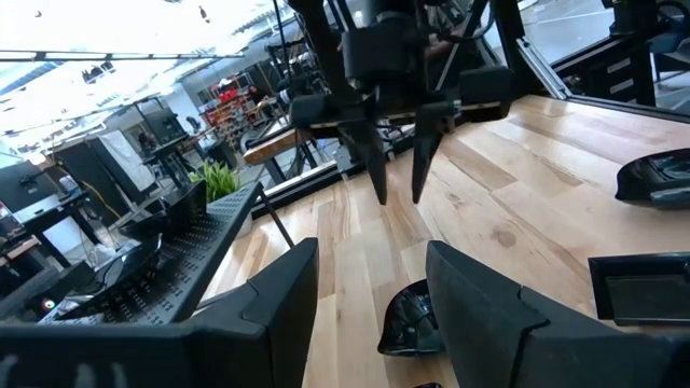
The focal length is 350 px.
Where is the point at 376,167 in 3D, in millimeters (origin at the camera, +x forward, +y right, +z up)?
(308, 26, 26)

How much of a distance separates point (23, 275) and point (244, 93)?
2.634m

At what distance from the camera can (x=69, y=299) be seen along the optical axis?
14.08 inches

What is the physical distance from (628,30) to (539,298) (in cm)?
73.1

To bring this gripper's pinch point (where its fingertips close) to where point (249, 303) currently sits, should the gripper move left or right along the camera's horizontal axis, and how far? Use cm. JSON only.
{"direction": "left", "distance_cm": 2.8}

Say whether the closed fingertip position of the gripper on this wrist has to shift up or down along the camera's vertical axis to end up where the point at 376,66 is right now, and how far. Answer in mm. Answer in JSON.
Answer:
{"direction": "up", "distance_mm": 113}

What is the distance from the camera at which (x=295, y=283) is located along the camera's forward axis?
0.242 ft

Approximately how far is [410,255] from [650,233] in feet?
0.705

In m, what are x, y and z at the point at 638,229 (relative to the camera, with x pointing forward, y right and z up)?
(0.293, 0.248, -0.027)

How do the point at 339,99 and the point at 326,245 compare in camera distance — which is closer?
the point at 339,99

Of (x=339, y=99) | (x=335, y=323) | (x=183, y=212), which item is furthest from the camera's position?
(x=183, y=212)

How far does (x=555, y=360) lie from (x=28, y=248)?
3.895m

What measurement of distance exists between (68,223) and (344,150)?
11.249ft

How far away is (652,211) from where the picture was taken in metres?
0.302

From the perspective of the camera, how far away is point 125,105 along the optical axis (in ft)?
13.513

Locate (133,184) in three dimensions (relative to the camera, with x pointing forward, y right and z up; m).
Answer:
(3.281, -2.030, 0.115)

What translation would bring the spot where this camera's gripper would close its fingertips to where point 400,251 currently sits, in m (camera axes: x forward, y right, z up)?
(0.306, 0.053, -0.046)

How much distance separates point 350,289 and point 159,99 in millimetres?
4574

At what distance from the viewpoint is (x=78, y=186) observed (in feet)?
10.609

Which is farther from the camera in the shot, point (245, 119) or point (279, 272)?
point (245, 119)

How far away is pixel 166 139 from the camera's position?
384.7 cm

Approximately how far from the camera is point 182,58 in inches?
166.02

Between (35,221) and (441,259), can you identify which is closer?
(441,259)

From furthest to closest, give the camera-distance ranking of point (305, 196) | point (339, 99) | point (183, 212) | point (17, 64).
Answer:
point (17, 64)
point (305, 196)
point (183, 212)
point (339, 99)

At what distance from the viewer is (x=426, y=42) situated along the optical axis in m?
0.266

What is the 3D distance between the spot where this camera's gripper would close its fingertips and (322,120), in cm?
22.1

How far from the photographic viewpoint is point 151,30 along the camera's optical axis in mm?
3984
